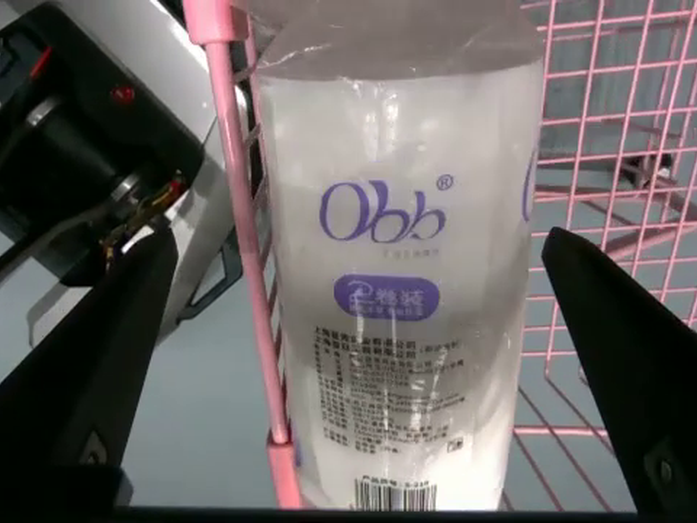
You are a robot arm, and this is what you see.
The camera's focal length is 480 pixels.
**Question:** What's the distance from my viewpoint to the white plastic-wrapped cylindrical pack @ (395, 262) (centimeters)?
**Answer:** The white plastic-wrapped cylindrical pack @ (395, 262) sits about 10.6cm away.

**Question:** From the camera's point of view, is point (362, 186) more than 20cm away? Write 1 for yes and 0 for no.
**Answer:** 0

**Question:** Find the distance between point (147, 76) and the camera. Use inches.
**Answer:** That's 23.3in.

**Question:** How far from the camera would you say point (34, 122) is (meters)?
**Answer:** Approximately 0.602m.

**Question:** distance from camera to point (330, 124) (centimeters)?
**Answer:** Around 9.7cm.

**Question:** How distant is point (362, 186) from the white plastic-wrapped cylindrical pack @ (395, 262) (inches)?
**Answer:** The distance is about 0.7in.

